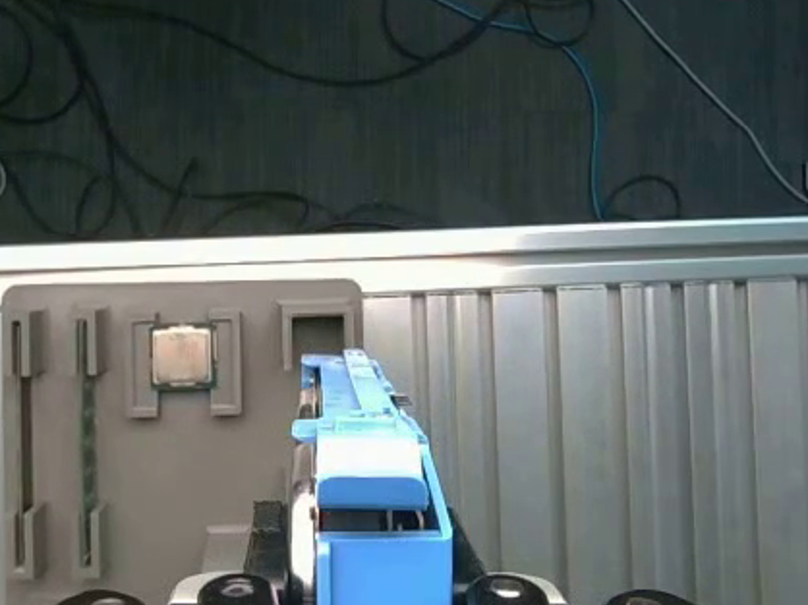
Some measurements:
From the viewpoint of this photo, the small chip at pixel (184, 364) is 42.5 cm away.
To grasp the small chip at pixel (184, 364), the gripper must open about 3.3 cm.
